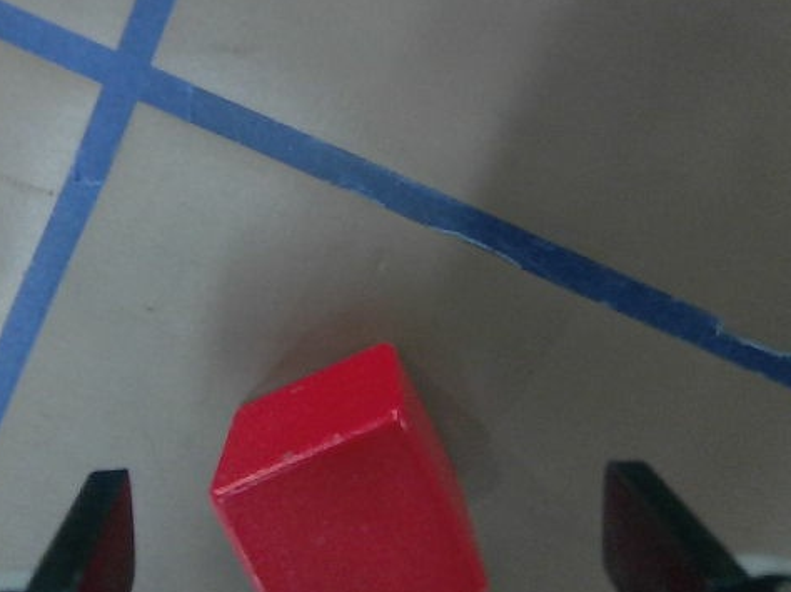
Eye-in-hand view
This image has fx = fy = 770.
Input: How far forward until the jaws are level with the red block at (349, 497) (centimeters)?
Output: ~1.2 cm
